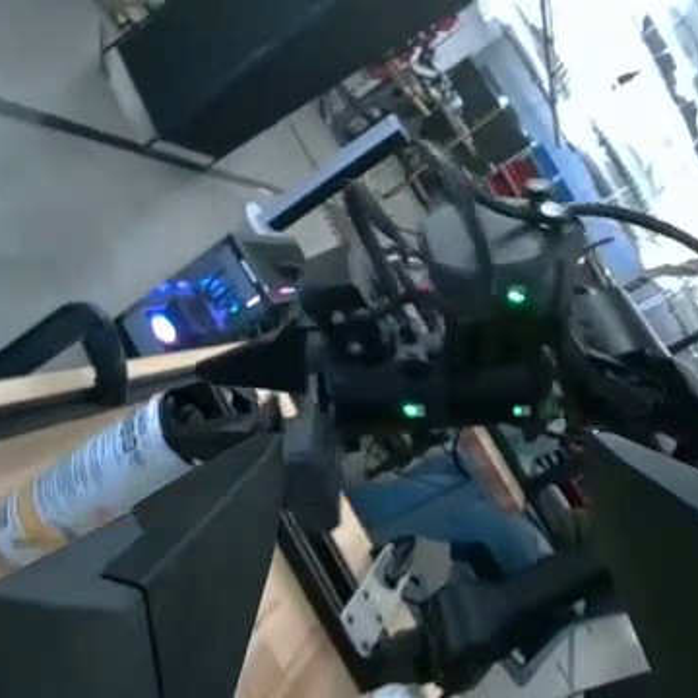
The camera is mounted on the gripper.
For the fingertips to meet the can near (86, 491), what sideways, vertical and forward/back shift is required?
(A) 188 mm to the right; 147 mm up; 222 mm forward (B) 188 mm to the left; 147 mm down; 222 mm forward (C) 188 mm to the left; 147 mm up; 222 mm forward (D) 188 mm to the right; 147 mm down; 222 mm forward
B
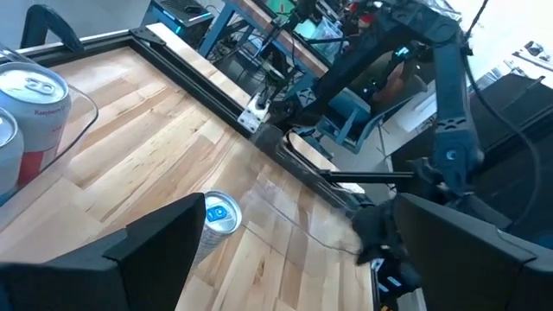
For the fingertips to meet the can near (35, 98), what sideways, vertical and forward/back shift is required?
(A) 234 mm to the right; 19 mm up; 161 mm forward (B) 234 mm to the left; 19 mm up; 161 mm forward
B
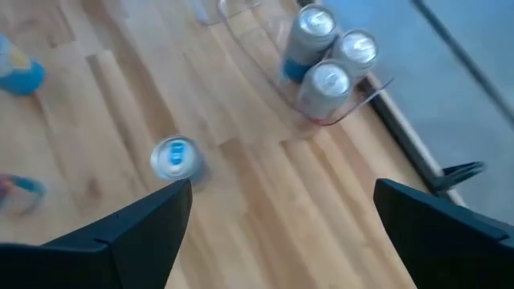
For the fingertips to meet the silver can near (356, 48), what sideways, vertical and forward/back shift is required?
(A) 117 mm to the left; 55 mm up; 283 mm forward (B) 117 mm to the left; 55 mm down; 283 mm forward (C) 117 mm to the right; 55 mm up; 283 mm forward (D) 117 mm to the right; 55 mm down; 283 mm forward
C
